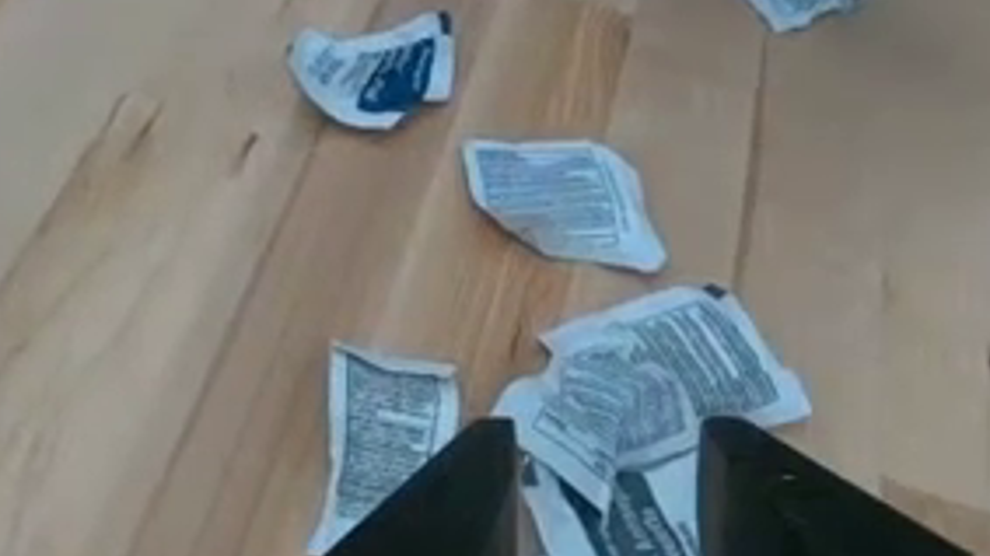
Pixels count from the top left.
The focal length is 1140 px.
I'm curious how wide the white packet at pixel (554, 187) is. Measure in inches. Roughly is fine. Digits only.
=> 2
